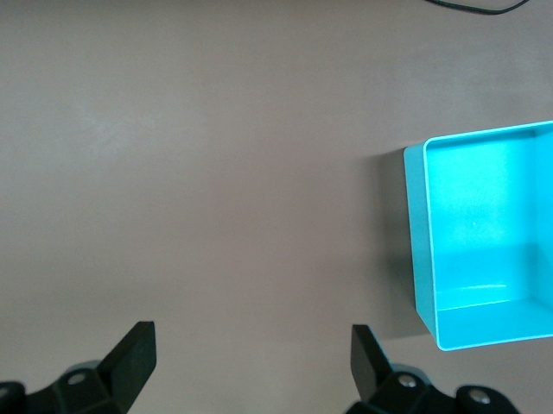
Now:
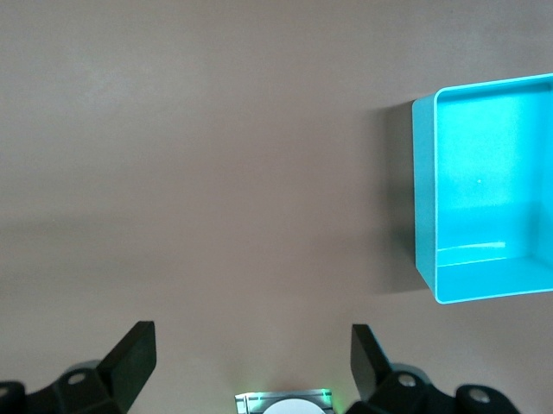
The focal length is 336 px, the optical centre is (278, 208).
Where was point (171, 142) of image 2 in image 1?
[171, 191]
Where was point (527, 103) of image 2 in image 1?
[514, 148]
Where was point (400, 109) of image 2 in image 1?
[392, 156]
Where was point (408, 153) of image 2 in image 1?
[402, 197]
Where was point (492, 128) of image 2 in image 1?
[483, 172]
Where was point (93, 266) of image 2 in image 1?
[90, 314]
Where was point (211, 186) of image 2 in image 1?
[209, 233]
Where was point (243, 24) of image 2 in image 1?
[240, 81]
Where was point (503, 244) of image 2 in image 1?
[504, 286]
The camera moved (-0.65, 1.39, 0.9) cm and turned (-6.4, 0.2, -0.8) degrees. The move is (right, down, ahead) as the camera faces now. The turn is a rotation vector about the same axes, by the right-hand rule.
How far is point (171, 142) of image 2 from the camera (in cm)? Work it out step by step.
Match in image 1: (171, 191)
Lens distortion: small
Corrected for the turn = (171, 191) rotated by (6.4, -0.2, 0.8) degrees = (169, 151)
Parallax in y = 151 − 142 = 9 px, too small to triangulate
Depth by eye ≈ 55.4 cm
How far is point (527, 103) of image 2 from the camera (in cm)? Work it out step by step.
Match in image 1: (514, 148)
Lens distortion: small
Corrected for the turn = (514, 148) rotated by (6.4, -0.2, 0.8) degrees = (520, 112)
Parallax in y = 112 − 103 = 9 px, too small to triangulate
Depth by eye ≈ 54.0 cm
